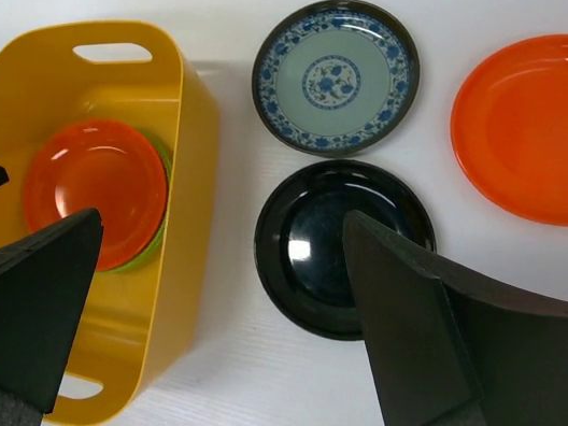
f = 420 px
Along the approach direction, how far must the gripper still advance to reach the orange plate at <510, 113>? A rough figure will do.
Approx. 174 mm.
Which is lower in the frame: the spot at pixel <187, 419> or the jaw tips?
The spot at pixel <187, 419>.
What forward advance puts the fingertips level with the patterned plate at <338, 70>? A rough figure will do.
Approx. 245 mm.
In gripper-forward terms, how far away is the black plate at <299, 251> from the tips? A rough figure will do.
Approx. 104 mm.
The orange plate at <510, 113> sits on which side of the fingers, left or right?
Right.
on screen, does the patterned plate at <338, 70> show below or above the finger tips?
Above.
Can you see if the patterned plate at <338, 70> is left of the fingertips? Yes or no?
No.
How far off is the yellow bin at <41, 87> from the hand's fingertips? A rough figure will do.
Approx. 357 mm.
